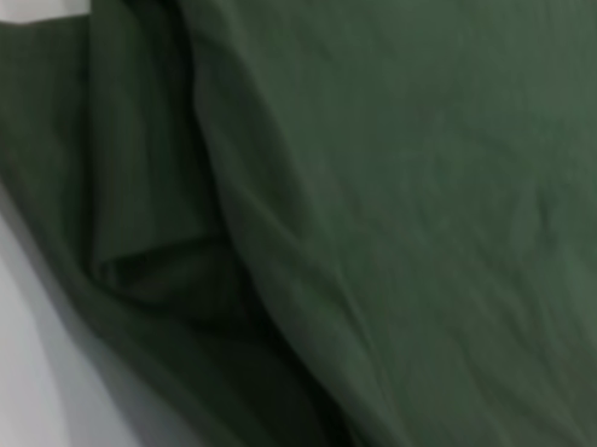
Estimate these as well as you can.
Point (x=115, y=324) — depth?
0.205 m

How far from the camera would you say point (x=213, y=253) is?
0.223 m

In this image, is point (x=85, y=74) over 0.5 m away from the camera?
no

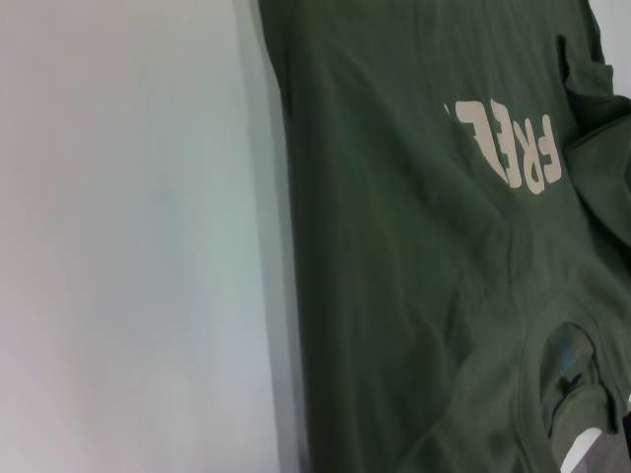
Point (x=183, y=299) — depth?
0.169 m

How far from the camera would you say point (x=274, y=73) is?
0.216 m

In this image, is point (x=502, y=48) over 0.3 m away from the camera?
yes

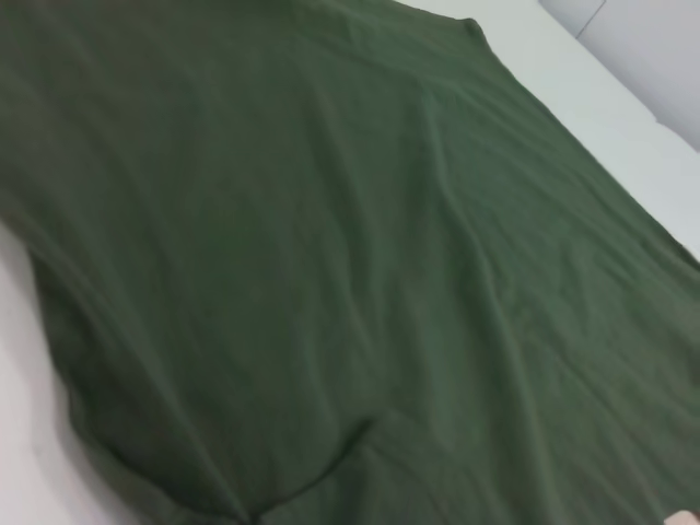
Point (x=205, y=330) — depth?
0.232 m

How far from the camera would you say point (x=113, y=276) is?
0.220 m

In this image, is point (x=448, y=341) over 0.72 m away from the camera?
no

